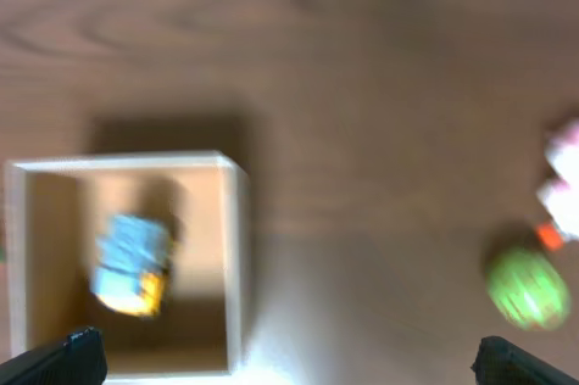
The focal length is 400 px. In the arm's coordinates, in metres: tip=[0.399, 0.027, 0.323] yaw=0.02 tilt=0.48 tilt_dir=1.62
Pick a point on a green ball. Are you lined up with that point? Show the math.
Green ball: pixel (527, 286)
Going straight down, the gripper lands at: (294, 264)
Gap right in the image ≈ 0.215 m
Gap up in the image ≈ -0.015 m
Image right, in the arm's axes = (cos(yaw), sin(yaw)) = (cos(0.02), sin(0.02)) = (1.000, 0.020)
Image up, in the arm's axes = (-sin(yaw), cos(yaw)) = (-0.020, 1.000)
Move = gap right · image right + gap up · image up = 0.215 · (1.000, 0.020) + (-0.015) · (-0.020, 1.000) = (0.215, -0.011) m
Target = tip + move = (0.399, 0.027) + (0.215, -0.011) = (0.614, 0.016) m
Distance to move = √(0.215² + (-0.011)²) = 0.215 m
Lined up (within 0.02 m)? 0.215 ≥ 0.02, so no
